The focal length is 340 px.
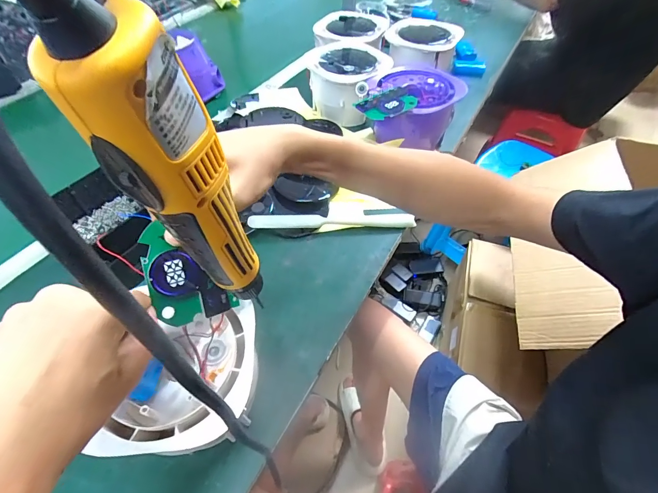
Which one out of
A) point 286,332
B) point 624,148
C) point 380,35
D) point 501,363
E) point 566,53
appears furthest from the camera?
point 566,53

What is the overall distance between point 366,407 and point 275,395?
56.5cm

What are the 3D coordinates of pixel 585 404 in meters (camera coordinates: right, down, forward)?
(0.191, 0.118, 0.256)

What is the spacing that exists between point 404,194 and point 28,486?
1.010ft

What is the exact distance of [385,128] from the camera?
0.577 metres

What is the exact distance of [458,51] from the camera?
2.575ft

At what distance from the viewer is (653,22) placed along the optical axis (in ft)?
3.366

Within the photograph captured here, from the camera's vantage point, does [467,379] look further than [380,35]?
No

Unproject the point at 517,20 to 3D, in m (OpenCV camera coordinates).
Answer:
(0.530, -0.637, 0.965)

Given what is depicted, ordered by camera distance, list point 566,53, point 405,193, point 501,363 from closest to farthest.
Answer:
point 405,193 < point 501,363 < point 566,53

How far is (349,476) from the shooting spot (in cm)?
94.0

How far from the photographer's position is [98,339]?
0.173m

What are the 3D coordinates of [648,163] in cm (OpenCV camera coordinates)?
(73.5, -19.2, 78.7)

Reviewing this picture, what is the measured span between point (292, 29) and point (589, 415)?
106.9 centimetres

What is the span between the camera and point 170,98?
114 mm

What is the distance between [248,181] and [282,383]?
0.220 metres

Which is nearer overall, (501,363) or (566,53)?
(501,363)

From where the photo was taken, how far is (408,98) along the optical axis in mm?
506

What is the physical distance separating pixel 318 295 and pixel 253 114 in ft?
1.177

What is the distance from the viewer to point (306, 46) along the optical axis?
969mm

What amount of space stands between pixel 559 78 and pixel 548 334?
1017 millimetres

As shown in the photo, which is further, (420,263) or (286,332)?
(420,263)

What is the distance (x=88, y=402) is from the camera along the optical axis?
0.167m
